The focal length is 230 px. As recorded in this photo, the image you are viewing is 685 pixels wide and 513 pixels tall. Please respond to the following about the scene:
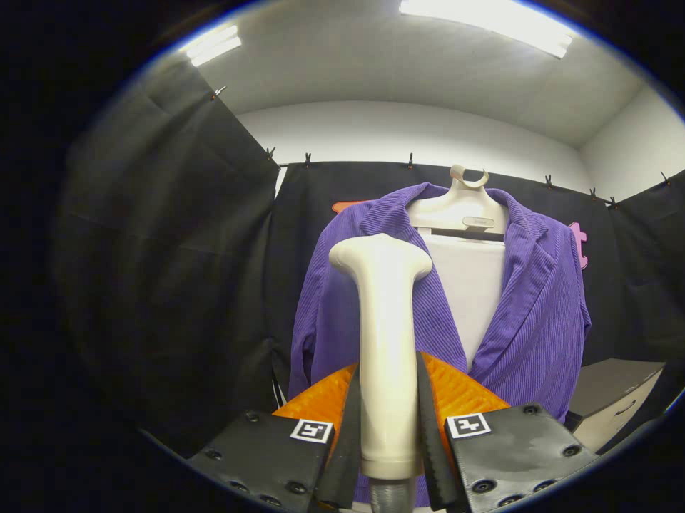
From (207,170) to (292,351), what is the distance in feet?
2.664

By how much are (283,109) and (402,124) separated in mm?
1155

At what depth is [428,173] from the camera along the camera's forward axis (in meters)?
1.050

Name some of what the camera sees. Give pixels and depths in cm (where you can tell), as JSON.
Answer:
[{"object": "white panel", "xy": [469, 285], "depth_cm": 25.3}, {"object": "pale hanger", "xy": [460, 207]}, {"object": "steamer", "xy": [387, 343], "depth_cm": 11.7}, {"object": "grey box", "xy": [611, 398]}]

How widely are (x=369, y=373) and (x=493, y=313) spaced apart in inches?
8.20

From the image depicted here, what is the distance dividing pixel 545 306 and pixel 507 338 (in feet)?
0.259

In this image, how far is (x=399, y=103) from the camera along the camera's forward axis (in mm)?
1614

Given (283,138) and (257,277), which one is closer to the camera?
(257,277)

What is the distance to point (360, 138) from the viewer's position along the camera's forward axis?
1.467m

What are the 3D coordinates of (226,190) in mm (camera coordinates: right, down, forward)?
(-489, -305, 841)

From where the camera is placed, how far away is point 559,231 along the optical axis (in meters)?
0.252

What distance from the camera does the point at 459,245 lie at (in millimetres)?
277

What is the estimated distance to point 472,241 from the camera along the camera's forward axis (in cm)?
27.9

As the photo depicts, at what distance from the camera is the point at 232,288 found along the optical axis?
2.834ft

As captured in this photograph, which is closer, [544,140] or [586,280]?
[586,280]

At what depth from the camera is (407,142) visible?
4.676ft

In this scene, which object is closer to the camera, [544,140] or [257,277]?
[257,277]

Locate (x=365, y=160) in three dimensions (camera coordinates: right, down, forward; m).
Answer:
(0.112, -0.658, 1.287)
